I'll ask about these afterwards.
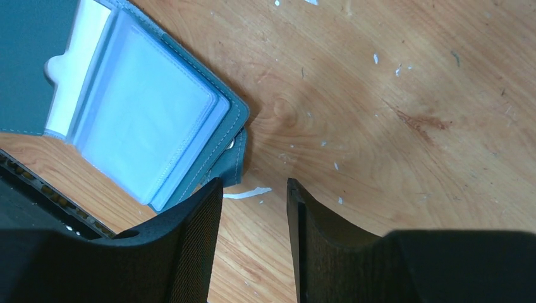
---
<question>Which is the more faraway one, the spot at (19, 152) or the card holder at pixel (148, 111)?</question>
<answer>spot at (19, 152)</answer>
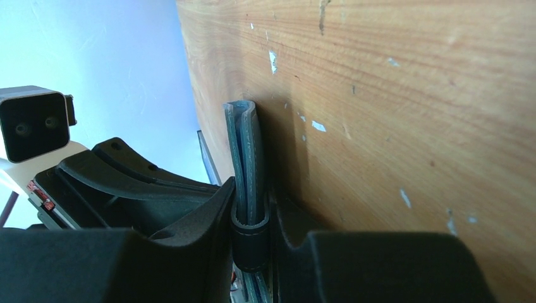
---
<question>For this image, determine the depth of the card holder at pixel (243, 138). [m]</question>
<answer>0.116</answer>
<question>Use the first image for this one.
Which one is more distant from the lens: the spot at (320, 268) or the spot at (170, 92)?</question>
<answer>spot at (170, 92)</answer>
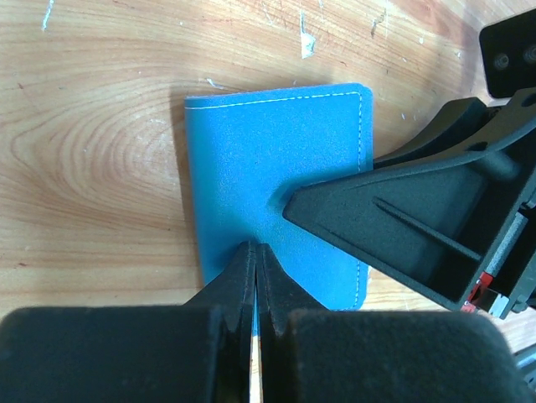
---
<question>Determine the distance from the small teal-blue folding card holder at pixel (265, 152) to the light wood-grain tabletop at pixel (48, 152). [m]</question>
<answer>0.072</answer>
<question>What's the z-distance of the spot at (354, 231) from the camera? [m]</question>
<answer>0.147</answer>
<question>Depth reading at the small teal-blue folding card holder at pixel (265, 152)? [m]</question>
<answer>0.135</answer>
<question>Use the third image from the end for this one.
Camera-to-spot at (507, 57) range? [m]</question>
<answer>0.104</answer>
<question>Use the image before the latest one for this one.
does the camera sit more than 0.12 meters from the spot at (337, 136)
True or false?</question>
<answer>false</answer>
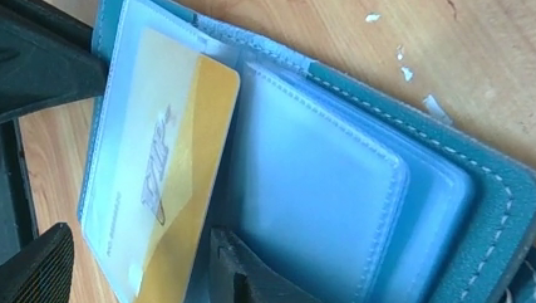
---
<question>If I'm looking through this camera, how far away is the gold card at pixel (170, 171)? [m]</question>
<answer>0.151</answer>
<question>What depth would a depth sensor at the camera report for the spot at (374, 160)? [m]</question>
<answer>0.107</answer>
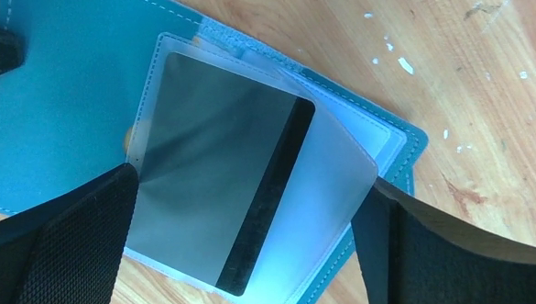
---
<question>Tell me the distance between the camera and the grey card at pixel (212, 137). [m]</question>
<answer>0.138</answer>
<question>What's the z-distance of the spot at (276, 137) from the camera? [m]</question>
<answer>0.135</answer>
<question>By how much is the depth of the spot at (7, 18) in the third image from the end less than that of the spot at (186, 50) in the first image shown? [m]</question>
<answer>0.038</answer>
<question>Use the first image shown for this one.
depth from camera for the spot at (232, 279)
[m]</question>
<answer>0.198</answer>
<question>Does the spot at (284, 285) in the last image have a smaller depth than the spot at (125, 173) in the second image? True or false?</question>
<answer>true</answer>
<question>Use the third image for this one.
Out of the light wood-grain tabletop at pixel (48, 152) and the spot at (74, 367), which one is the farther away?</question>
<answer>light wood-grain tabletop at pixel (48, 152)</answer>
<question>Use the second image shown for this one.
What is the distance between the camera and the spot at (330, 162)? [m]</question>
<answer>0.088</answer>
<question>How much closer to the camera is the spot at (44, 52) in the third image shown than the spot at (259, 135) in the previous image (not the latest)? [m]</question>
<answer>0.030</answer>
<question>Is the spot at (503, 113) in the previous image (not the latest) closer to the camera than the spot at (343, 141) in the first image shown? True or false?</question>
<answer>true</answer>
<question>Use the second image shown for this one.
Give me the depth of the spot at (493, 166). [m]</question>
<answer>0.041</answer>
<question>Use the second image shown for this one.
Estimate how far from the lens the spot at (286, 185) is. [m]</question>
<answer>0.133</answer>
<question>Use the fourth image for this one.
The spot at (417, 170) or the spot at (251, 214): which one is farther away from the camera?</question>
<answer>spot at (251, 214)</answer>
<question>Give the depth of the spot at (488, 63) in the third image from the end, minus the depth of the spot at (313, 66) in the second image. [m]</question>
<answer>0.127</answer>
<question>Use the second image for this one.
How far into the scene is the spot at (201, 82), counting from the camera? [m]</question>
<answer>0.385</answer>
